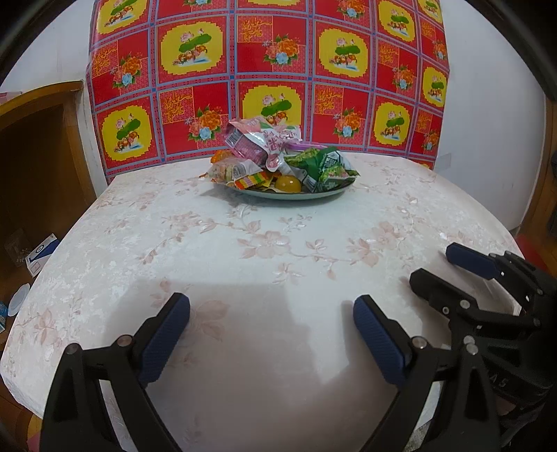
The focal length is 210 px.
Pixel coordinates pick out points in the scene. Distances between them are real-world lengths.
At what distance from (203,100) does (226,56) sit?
0.097 m

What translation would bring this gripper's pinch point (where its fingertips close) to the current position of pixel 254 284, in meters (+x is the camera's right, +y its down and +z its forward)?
(-0.009, -0.005, 0.003)

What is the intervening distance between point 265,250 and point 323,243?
47 millimetres

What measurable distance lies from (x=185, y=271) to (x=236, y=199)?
0.110m

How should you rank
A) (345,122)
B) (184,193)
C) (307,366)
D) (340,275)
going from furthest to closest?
(345,122) → (184,193) → (340,275) → (307,366)

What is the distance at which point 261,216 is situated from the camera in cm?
19.8

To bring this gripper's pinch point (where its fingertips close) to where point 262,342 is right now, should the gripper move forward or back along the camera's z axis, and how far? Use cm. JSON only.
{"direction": "back", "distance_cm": 3.0}

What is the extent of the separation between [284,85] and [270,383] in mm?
432

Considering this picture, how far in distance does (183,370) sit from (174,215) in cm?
15.6

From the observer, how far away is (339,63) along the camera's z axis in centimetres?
30.3

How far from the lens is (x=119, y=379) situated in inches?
1.73

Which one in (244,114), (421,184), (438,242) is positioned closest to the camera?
(438,242)

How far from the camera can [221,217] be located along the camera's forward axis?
197 millimetres

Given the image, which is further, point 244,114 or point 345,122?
point 345,122

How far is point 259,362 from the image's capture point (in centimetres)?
9.1

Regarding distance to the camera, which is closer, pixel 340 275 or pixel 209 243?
pixel 340 275

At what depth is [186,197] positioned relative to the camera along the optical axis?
0.763ft

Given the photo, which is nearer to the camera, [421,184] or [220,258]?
[220,258]

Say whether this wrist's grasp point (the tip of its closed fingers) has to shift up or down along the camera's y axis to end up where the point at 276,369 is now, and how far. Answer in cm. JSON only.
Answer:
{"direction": "down", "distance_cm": 2.9}

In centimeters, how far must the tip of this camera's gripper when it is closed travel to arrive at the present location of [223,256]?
4.5

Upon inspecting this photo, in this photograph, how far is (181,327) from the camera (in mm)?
98

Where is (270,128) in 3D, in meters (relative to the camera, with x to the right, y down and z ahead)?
(0.001, -0.133, 0.238)

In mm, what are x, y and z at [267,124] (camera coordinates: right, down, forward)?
(-3, -140, 240)

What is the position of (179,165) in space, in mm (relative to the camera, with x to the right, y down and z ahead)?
(-162, -128, 342)

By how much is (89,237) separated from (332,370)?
0.252 meters

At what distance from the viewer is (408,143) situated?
0.433 metres

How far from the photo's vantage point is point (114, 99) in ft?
0.867
